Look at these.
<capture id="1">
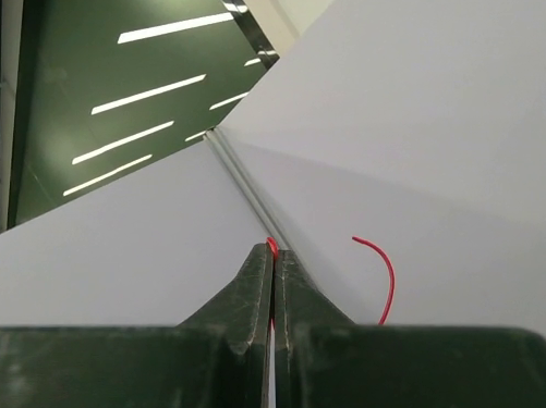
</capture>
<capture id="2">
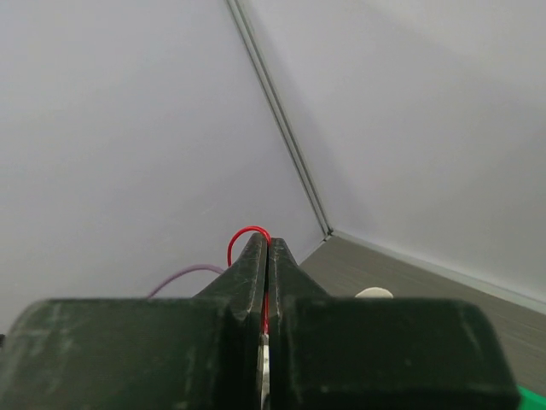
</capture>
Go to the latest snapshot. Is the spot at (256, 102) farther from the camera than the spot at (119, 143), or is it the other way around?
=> the spot at (256, 102)
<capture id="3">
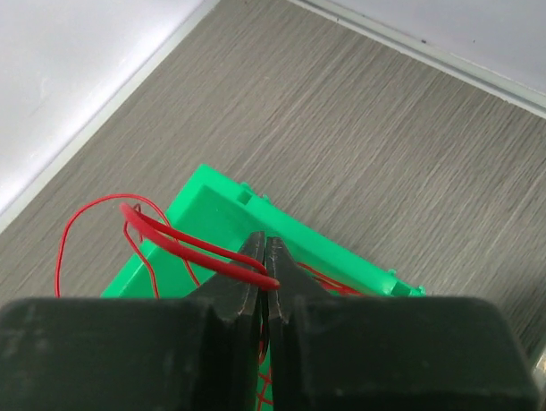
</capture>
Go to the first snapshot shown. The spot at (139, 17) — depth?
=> 2.55 m
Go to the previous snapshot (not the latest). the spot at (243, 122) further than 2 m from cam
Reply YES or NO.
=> NO
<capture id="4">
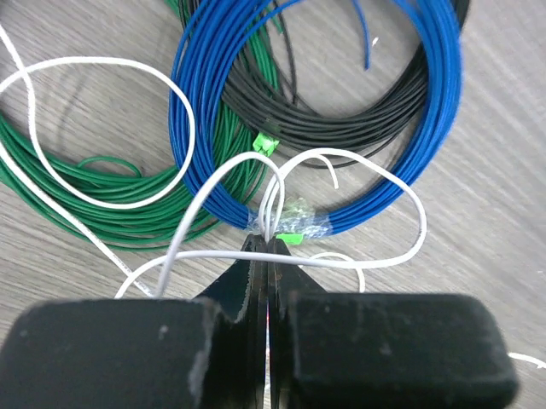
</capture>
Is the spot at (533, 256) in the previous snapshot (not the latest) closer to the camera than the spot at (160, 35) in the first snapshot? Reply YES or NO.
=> YES
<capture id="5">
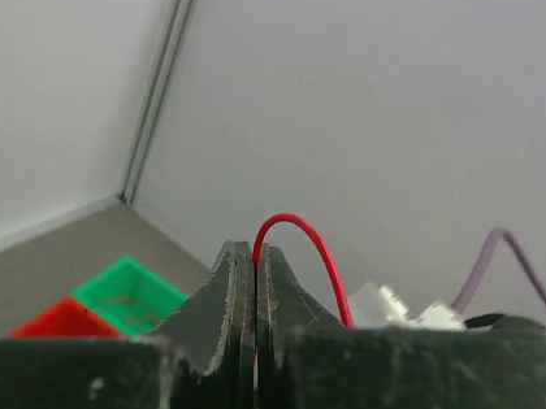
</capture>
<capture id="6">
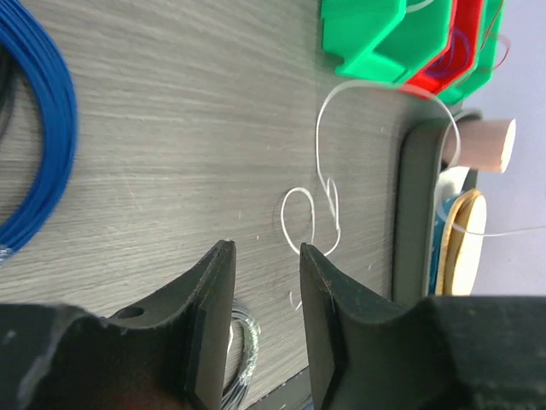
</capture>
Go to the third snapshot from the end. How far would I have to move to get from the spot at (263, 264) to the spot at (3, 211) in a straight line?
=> 0.12 m
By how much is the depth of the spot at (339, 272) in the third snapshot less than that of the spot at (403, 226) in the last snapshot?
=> 0.34 m
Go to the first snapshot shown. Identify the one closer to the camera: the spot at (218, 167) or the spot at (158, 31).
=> the spot at (218, 167)
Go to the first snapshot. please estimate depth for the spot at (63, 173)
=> 3.94 m
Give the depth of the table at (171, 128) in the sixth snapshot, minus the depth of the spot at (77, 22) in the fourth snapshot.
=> 0.08 m
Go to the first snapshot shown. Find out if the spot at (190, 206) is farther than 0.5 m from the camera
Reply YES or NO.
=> YES
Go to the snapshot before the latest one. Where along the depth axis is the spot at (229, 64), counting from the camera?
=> 0.86 m
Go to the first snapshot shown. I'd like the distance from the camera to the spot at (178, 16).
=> 2.36 m
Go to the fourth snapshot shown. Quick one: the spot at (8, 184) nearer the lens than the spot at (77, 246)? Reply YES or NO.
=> YES
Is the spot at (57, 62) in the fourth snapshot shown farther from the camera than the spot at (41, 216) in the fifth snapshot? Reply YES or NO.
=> NO
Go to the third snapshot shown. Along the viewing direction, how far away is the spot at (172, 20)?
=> 0.36 m
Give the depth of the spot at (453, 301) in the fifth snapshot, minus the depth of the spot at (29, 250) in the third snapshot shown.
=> 0.48 m
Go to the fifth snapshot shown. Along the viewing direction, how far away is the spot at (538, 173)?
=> 0.69 m
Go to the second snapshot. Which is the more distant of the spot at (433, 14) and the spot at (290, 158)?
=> the spot at (290, 158)
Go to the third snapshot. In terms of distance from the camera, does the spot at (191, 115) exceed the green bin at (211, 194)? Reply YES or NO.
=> YES
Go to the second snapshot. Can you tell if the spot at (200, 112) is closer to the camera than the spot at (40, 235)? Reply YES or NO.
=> NO
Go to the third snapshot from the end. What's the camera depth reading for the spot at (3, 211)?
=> 0.14 m
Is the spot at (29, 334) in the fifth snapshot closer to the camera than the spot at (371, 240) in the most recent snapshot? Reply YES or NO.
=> NO
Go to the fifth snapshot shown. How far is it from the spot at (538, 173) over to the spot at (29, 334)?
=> 0.69 m
